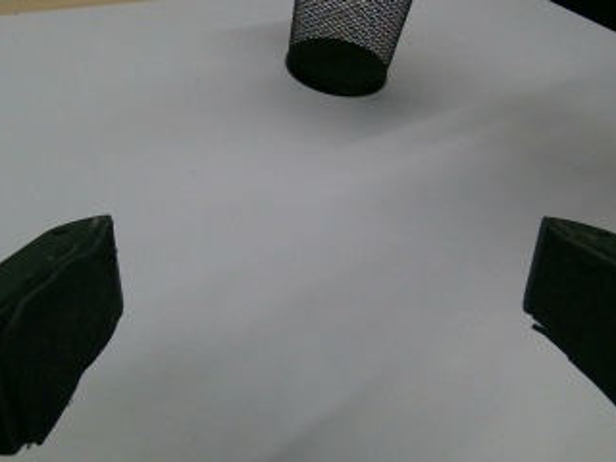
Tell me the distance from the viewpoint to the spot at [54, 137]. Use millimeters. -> 239
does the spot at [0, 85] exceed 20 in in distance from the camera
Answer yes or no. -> no
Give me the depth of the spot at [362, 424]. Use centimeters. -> 16.2
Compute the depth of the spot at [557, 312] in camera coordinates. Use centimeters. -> 8.4
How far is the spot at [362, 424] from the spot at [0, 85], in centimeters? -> 29.5
